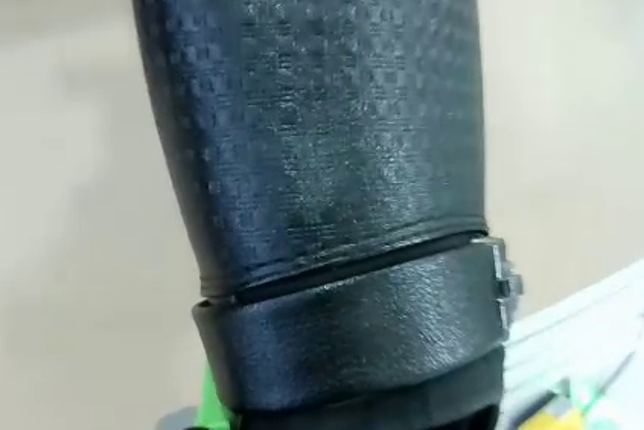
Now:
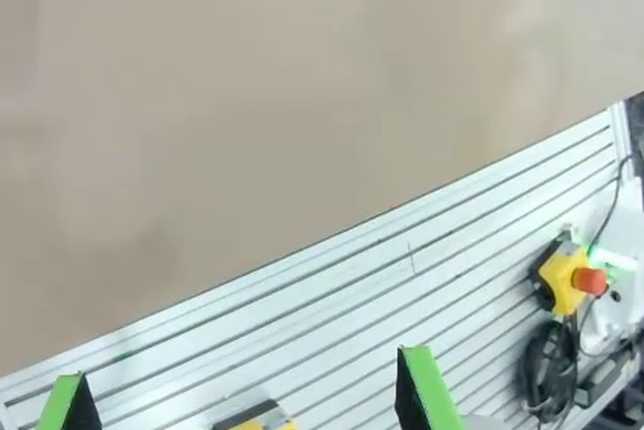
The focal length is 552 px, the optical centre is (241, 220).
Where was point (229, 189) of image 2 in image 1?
[55, 395]
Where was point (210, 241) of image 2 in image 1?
out of view
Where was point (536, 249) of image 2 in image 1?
[524, 400]
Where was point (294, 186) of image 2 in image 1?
[135, 396]
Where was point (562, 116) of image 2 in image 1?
[551, 292]
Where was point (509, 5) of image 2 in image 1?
[491, 153]
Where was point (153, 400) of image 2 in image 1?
out of view
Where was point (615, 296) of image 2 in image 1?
out of view
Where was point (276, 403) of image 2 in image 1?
out of view
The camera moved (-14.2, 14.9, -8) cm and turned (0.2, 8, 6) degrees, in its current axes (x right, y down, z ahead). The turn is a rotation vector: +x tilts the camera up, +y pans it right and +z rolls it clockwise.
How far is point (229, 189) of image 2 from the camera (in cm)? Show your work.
Same point in image 1: (55, 395)
Lens distortion: too large to triangulate
Depth by eye ~ 38.9 cm
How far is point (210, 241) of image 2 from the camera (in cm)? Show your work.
Same point in image 1: out of view, so can't triangulate
Depth by eye ~ 39.0 cm
